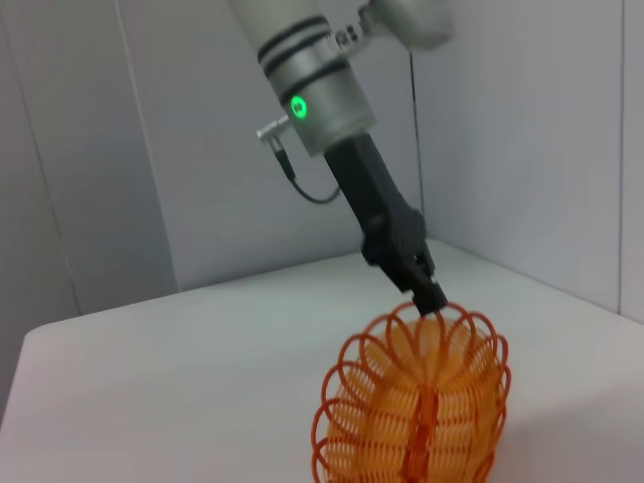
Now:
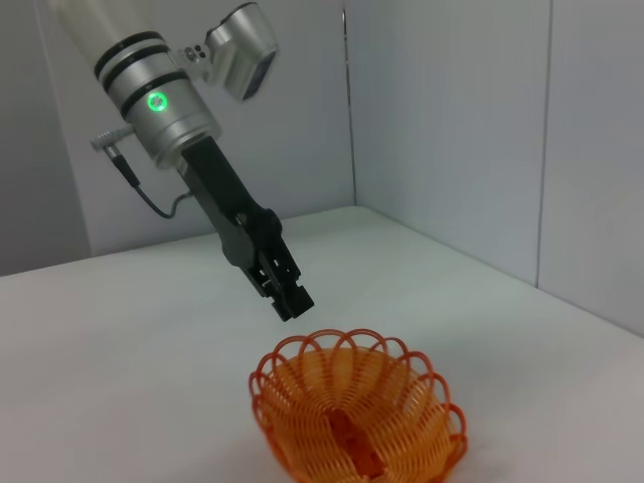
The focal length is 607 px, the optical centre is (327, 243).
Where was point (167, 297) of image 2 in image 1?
[252, 327]
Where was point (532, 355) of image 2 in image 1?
[619, 380]
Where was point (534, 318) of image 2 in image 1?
[619, 344]
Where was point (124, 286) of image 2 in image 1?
[211, 318]
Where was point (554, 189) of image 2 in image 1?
[633, 214]
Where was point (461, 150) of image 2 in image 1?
[534, 179]
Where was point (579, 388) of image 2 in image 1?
out of view
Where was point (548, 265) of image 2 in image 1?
[630, 290]
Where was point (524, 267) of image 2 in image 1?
[605, 293]
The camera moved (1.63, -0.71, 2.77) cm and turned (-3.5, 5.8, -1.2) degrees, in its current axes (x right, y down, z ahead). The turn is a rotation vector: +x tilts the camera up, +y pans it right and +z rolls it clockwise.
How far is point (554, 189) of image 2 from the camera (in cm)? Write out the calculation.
In image 1: (633, 214)
Lens distortion: small
Corrected for the turn = (633, 214) rotated by (3.5, -5.8, 1.2) degrees = (561, 184)
Shift in x = 561 - 554 = 7 px, too small to triangulate
Depth ≈ 58.0 cm
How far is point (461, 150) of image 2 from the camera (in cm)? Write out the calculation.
In image 1: (534, 179)
Lens distortion: small
Corrected for the turn = (534, 179) rotated by (3.5, -5.8, 1.2) degrees = (470, 147)
Shift in x = 470 - 461 = 9 px, too small to triangulate
Depth ≈ 70.2 cm
